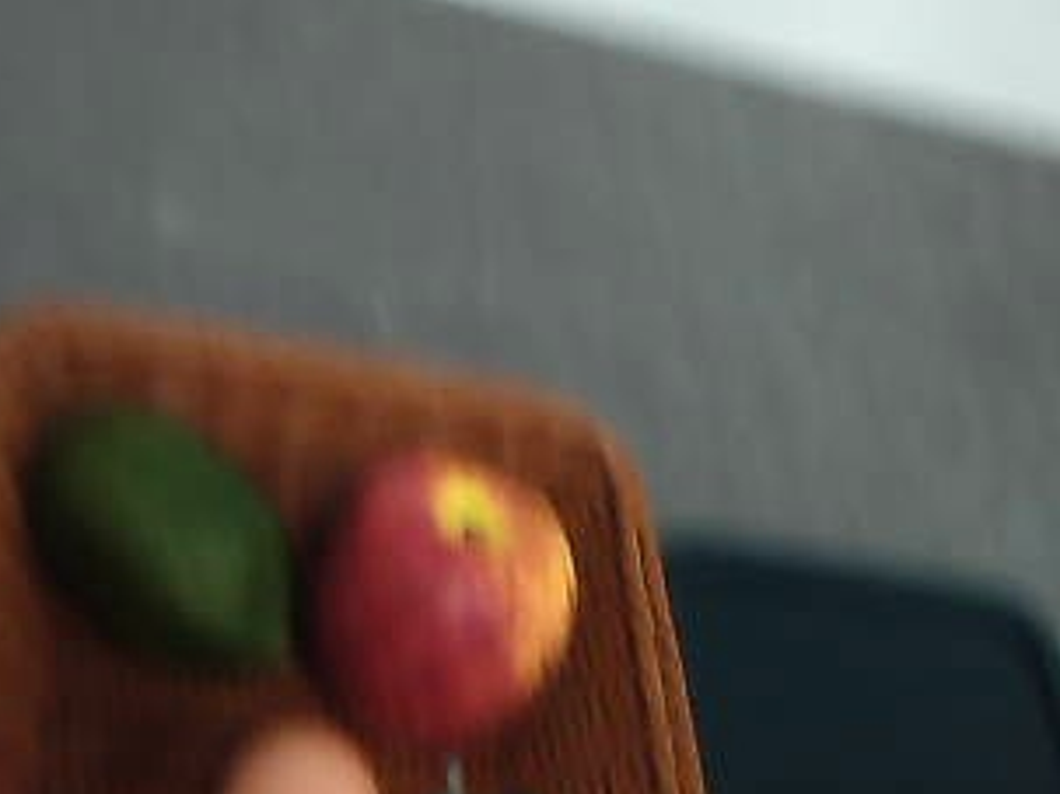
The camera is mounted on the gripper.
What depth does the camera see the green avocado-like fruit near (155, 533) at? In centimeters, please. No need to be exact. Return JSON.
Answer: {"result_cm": 41}
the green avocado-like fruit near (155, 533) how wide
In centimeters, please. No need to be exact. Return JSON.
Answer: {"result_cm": 6}
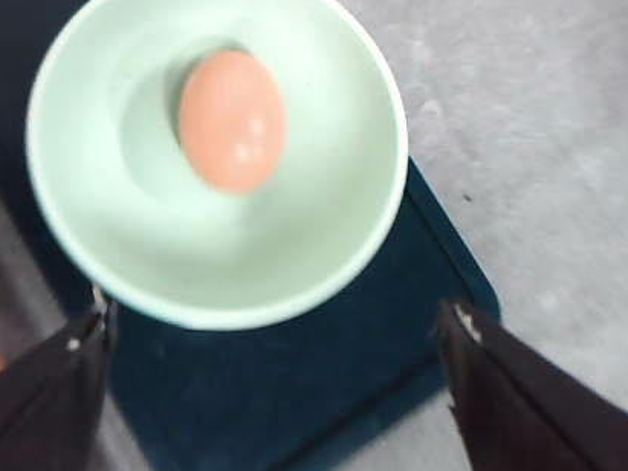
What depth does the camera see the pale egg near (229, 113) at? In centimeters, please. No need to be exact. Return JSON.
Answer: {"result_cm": 29}
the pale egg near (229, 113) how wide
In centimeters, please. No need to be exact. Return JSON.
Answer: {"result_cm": 5}
